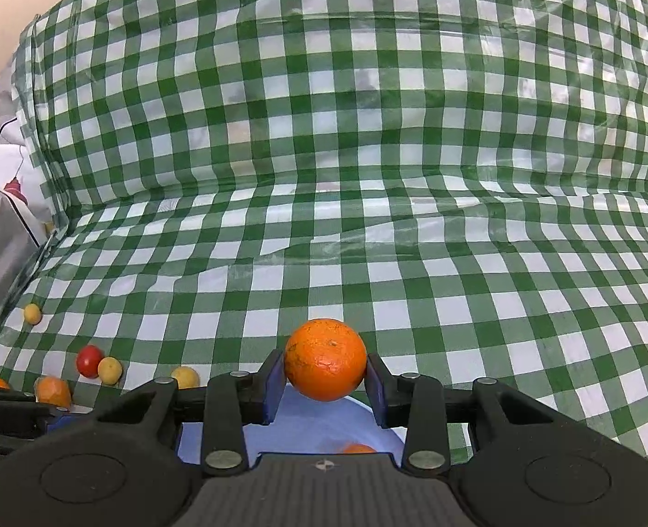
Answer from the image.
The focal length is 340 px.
From the viewpoint of this photo, the spot at pixel (x=192, y=229) is 443 mm away.
The actual distance between the spot at pixel (x=192, y=229) and the spot at pixel (x=84, y=312) is close to 184 mm.
The spot at pixel (x=128, y=259) and the spot at pixel (x=412, y=251) are 366 mm apart.
From the lens, the spot at pixel (x=412, y=251) is about 384 mm away.
